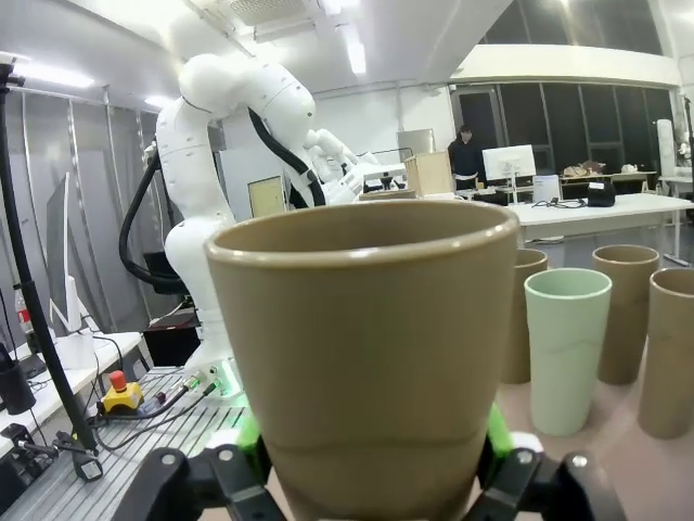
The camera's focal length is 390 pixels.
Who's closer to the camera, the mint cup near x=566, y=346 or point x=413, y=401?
point x=413, y=401
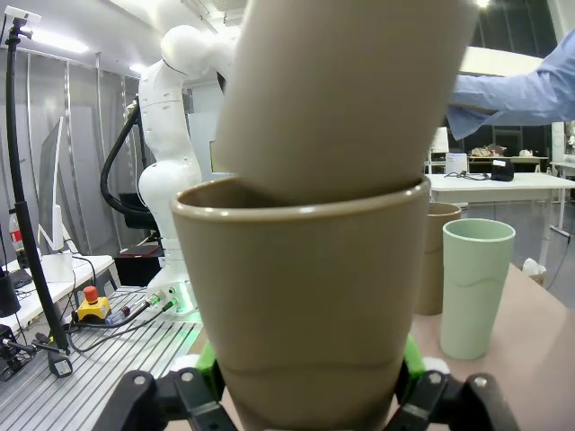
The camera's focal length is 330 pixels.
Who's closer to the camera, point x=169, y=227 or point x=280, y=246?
point x=280, y=246
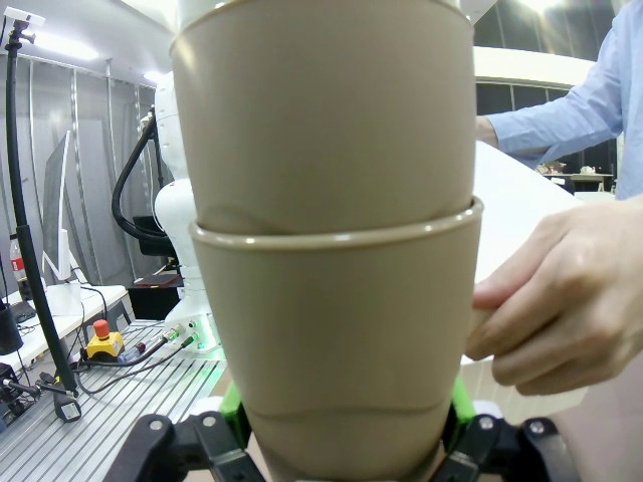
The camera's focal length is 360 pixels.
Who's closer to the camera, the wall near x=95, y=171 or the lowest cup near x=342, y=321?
lowest cup
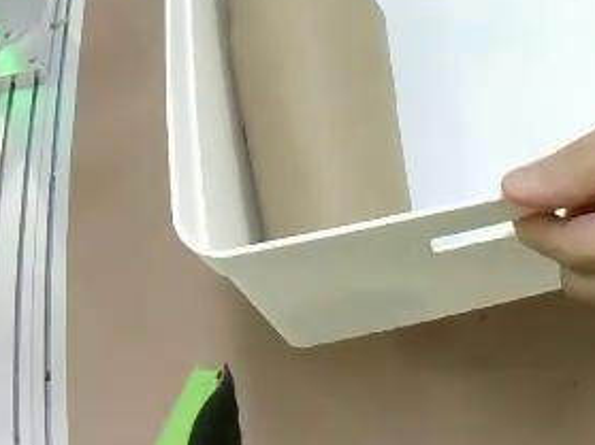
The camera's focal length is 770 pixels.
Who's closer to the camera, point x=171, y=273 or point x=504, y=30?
point x=504, y=30
